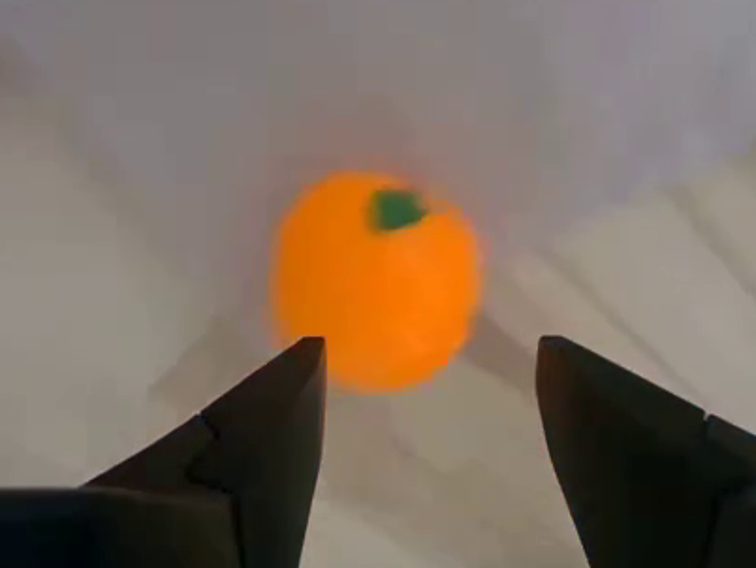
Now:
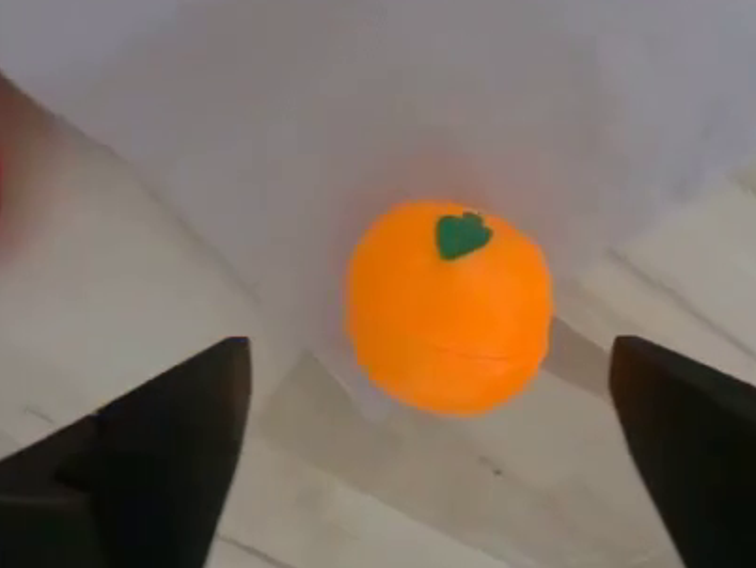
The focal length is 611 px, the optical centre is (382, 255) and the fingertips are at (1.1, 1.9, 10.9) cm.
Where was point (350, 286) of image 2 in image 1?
[276, 252]
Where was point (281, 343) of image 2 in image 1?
[195, 304]
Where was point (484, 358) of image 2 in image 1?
[405, 338]
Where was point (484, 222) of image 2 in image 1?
[420, 199]
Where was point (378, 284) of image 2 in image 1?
[306, 253]
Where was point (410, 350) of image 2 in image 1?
[332, 324]
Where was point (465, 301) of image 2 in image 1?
[393, 279]
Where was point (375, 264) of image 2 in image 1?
[304, 232]
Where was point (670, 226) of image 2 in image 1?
[598, 229]
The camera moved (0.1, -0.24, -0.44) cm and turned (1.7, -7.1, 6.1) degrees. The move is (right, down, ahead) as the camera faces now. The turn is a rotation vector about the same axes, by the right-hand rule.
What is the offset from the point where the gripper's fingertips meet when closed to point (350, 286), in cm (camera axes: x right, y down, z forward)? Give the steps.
Same point in image 1: (276, 252)
Lens distortion: small
Without the rotation = (276, 252) rotated by (-1.7, 7.1, -6.1) degrees = (354, 277)
Disparity in y = 277 - 286 = -9 px, too small to triangulate
Estimated depth ≈ 15.8 cm
Right of the camera = (x - centre x) · depth / focal length = (350 - 382) · 15.8 / 611 = -0.8 cm
Down from the camera = (y - centre y) · depth / focal length = (286 - 255) · 15.8 / 611 = 0.8 cm
From the fingertips = (right, down, depth) - fingertips = (-0.8, 0.8, 15.8) - (1.1, 1.9, 10.9) = (-1.9, -1.1, 4.9) cm
Is that point where the fingertips would close? no
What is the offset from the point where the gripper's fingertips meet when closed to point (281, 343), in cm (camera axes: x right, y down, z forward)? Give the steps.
Same point in image 1: (195, 304)
Lens distortion: small
Without the rotation = (195, 304) rotated by (-1.7, 7.1, -6.1) degrees = (282, 336)
Disparity in y = 336 - 343 = -7 px, too small to triangulate
Estimated depth ≈ 19.4 cm
Right of the camera = (x - centre x) · depth / focal length = (281 - 382) · 19.4 / 611 = -3.2 cm
Down from the camera = (y - centre y) · depth / focal length = (343 - 255) · 19.4 / 611 = 2.8 cm
From the fingertips = (right, down, depth) - fingertips = (-3.2, 2.8, 19.4) - (1.1, 1.9, 10.9) = (-4.3, 0.9, 8.5) cm
Is that point where the fingertips would close? no
